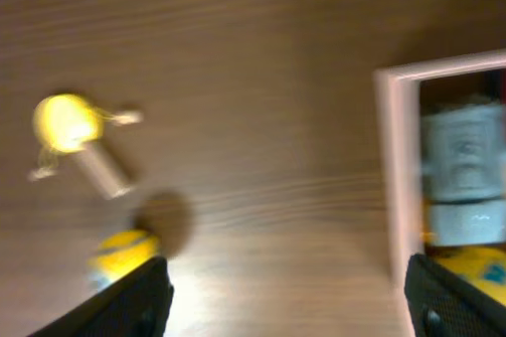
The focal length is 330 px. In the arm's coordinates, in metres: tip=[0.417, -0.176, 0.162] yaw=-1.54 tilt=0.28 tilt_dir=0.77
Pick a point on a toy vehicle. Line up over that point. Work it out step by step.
Toy vehicle: at (464, 131)
Spot straight below the gripper: (332, 148)
Offset right in the picture ≈ 0.071 m
Offset up in the picture ≈ 0.029 m
Picture right, in the arm's axes = (cos(yaw), sin(yaw)) = (cos(-1.54), sin(-1.54)) = (0.031, -1.000)
Picture up, in the arm's axes = (-sin(yaw), cos(yaw)) = (1.000, 0.031)
Move = offset right × picture right + offset up × picture up = 0.071 × (0.031, -1.000) + 0.029 × (1.000, 0.031) = (0.031, -0.070) m
Goal = tip + move = (0.417, -0.176) + (0.031, -0.070) = (0.448, -0.246) m
Length of the move = √(0.031² + (-0.070)²) = 0.077 m
Lined up already (within 0.02 m)? 0.077 ≥ 0.02, so no
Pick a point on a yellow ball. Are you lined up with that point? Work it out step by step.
Yellow ball: at (482, 265)
Spot straight below the gripper: (332, 148)
Offset right in the picture ≈ 0.095 m
Offset up in the picture ≈ -0.052 m
Picture right, in the arm's axes = (cos(yaw), sin(yaw)) = (cos(-1.54), sin(-1.54)) = (0.031, -1.000)
Picture up, in the arm's axes = (-sin(yaw), cos(yaw)) = (1.000, 0.031)
Move = offset right × picture right + offset up × picture up = 0.095 × (0.031, -1.000) + (-0.052) × (1.000, 0.031) = (-0.049, -0.097) m
Goal = tip + move = (0.417, -0.176) + (-0.049, -0.097) = (0.368, -0.273) m
Length of the move = √((-0.049)² + (-0.097)²) = 0.109 m
Lined up (within 0.02 m)? 0.109 ≥ 0.02, so no
